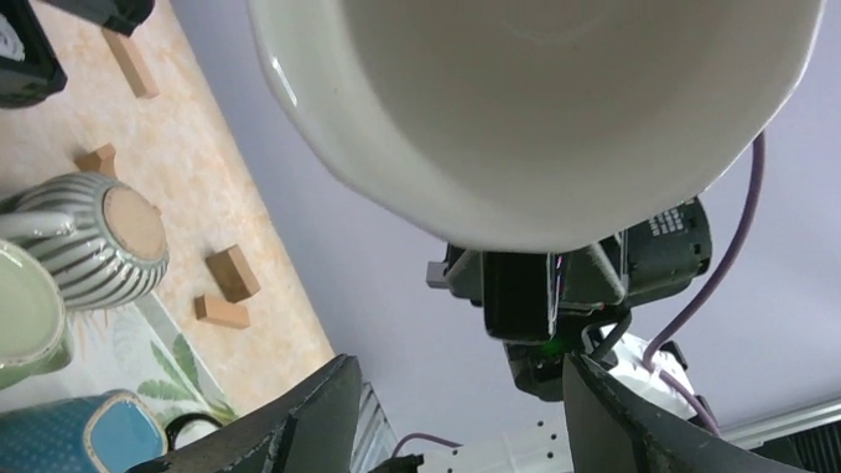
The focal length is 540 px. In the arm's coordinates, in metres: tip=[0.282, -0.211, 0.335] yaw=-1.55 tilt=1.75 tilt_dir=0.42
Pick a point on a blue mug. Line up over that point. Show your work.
Blue mug: at (77, 438)
Spot straight below the gripper: left of the image
Offset right in the image ≈ 0.008 m
Offset up in the image ≈ 0.086 m
Image right, in the arm's axes = (cos(yaw), sin(yaw)) = (cos(-1.55), sin(-1.55)) = (0.021, -1.000)
Image up, in the arm's axes = (-sin(yaw), cos(yaw)) = (1.000, 0.021)
Move = offset right × image right + offset up × image up = 0.008 × (0.021, -1.000) + 0.086 × (1.000, 0.021) = (0.086, -0.006) m
Target = tip + move = (0.282, -0.211) + (0.086, -0.006) = (0.368, -0.217) m
Distance to move = √(0.086² + (-0.006)²) = 0.086 m
Lined up before the move (within 0.02 m)? 0.086 ≥ 0.02, so no
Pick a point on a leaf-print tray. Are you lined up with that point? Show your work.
Leaf-print tray: at (135, 355)
Spot straight below the gripper: left of the image
Offset right in the image ≈ 0.027 m
Offset up in the image ≈ 0.266 m
Image right, in the arm's axes = (cos(yaw), sin(yaw)) = (cos(-1.55), sin(-1.55)) = (0.021, -1.000)
Image up, in the arm's axes = (-sin(yaw), cos(yaw)) = (1.000, 0.021)
Move = offset right × image right + offset up × image up = 0.027 × (0.021, -1.000) + 0.266 × (1.000, 0.021) = (0.267, -0.021) m
Target = tip + move = (0.282, -0.211) + (0.267, -0.021) = (0.549, -0.232) m
Distance to move = √(0.267² + (-0.021)²) = 0.268 m
Lined up (within 0.02 m)? 0.268 ≥ 0.02, so no
